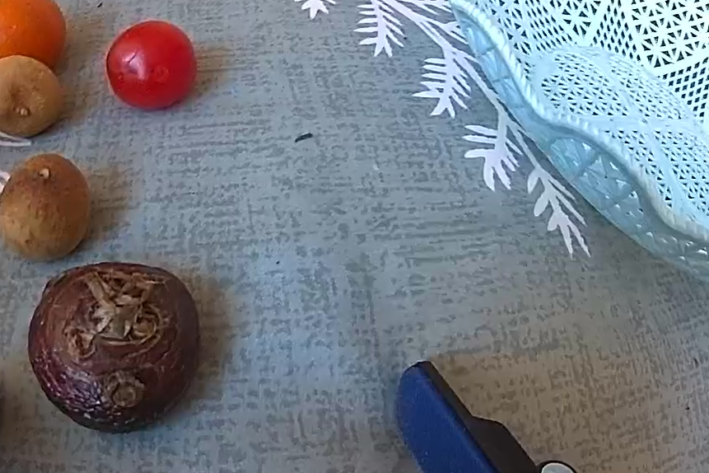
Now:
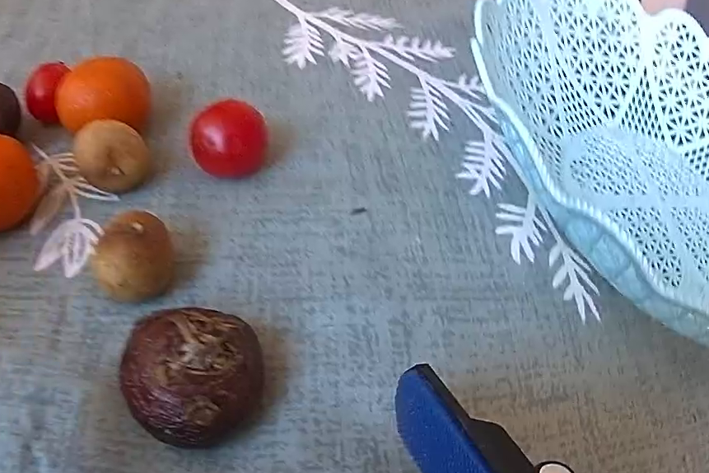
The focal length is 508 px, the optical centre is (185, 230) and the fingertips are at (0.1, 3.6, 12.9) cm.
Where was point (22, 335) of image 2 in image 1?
out of view
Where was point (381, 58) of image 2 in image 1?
out of view
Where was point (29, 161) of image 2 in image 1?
out of view
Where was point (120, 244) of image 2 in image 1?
[25, 194]
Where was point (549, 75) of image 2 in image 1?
out of view
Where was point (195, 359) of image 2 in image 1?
[111, 327]
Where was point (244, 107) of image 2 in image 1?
[167, 29]
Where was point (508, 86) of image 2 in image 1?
out of view
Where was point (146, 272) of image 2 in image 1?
[56, 224]
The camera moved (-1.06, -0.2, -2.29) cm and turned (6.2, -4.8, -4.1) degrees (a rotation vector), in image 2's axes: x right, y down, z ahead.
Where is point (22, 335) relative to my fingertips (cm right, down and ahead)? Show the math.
In image 1: out of view, so can't triangulate
Depth by eye ≈ 15.3 cm
Right of the camera ≈ -5.2 cm
Down from the camera ≈ 3.3 cm
From the fingertips = (right, down, depth) - fingertips = (-5.2, 3.3, 15.3) - (0.1, 3.6, 12.9) = (-5.3, -0.3, 2.4) cm
If I closed now, would that point be between the fingertips? no
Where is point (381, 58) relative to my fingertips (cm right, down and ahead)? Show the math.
In image 1: out of view, so can't triangulate
Depth by eye ≈ 23.2 cm
Right of the camera ≈ 9.9 cm
Down from the camera ≈ -8.6 cm
From the fingertips = (right, down, depth) - fingertips = (9.9, -8.6, 23.2) - (0.1, 3.6, 12.9) = (9.8, -12.2, 10.3) cm
If I closed now, would that point be between the fingertips? no
